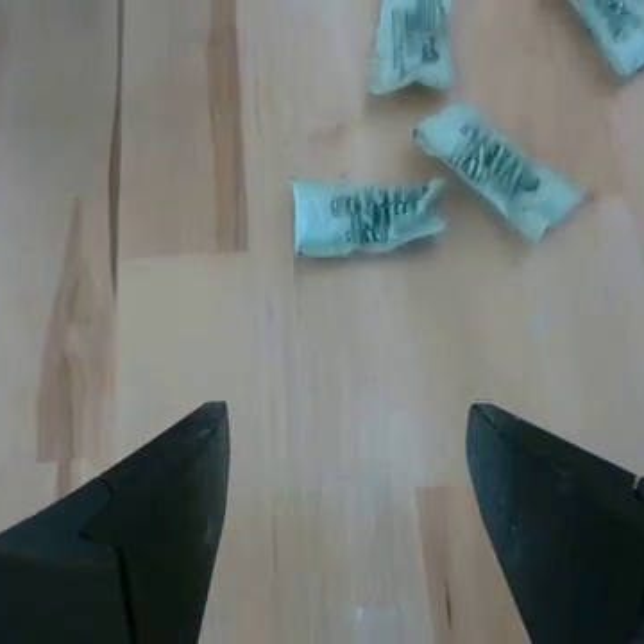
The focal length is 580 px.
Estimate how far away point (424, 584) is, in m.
0.16
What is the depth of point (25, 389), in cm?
17.7
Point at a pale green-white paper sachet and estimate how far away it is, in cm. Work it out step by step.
Location: (533, 197)
Opposite edges: (432, 116), (562, 220)
Span in the image = √((562 - 432)² + (220 - 116)²) = 166 px
Real span ≈ 5.6 cm
Distance = focal length · real span / span in the image = 580 · 5.6 / 166 = 19.6 cm
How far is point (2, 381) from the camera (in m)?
0.18
